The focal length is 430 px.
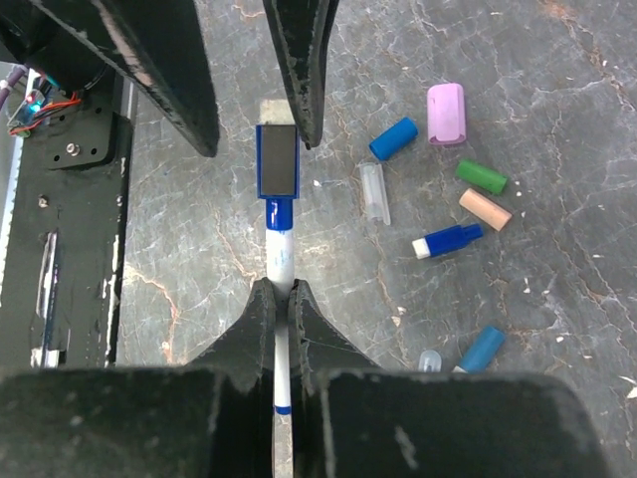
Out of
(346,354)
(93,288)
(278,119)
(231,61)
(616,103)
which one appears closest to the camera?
(346,354)

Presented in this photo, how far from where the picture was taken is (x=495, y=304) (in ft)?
0.871

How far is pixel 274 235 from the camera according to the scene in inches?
5.42

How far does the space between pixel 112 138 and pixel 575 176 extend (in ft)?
1.144

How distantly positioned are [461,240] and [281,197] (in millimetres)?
170

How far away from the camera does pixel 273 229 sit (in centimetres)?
13.7

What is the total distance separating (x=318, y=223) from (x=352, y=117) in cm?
8.4

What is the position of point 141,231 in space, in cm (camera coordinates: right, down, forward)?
(-14.2, -0.6, 33.6)

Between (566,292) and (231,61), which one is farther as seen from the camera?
(231,61)

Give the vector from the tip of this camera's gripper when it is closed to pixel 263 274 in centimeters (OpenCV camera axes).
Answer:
(-2.8, 0.8, 15.5)

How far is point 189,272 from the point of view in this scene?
318 millimetres

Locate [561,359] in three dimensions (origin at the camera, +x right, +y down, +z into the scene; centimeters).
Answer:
(13.7, 6.8, 25.0)

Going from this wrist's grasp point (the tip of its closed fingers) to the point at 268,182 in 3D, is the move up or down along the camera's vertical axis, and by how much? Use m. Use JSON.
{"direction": "up", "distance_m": 0.034}

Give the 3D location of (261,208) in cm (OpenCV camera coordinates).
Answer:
(-4.3, -2.2, 31.7)

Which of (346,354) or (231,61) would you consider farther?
(231,61)

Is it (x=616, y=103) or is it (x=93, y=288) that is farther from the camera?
(x=93, y=288)

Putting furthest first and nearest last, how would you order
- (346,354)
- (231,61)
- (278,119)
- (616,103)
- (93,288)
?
1. (231,61)
2. (93,288)
3. (616,103)
4. (278,119)
5. (346,354)

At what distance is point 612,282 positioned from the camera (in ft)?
0.836

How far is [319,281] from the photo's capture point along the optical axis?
29.3cm

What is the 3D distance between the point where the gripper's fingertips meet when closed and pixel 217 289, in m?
0.173

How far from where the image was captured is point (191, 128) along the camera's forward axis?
12.1 cm

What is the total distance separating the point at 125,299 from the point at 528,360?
0.280m

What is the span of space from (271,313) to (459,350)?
18.7 cm

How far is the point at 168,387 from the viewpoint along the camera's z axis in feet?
0.107

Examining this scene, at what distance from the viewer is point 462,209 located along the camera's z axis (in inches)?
11.17

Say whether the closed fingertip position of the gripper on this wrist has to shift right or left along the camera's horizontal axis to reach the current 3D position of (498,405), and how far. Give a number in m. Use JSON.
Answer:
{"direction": "right", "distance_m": 0.025}

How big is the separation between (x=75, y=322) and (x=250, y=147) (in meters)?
0.197
